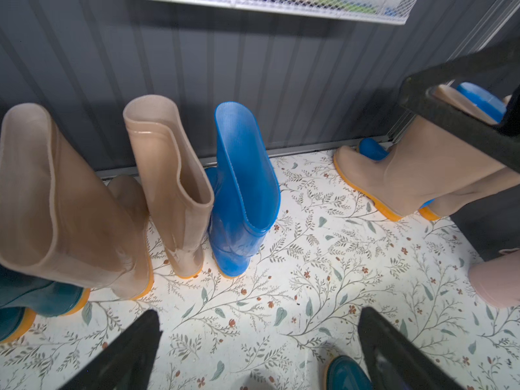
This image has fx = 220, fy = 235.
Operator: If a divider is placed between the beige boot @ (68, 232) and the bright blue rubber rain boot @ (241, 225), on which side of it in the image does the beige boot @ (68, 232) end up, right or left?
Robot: left
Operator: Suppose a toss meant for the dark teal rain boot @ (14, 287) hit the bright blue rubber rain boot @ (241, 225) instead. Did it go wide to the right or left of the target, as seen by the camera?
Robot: right
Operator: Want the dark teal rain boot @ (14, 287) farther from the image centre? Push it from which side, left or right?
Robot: right
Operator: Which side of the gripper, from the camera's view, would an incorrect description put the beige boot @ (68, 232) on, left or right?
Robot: right
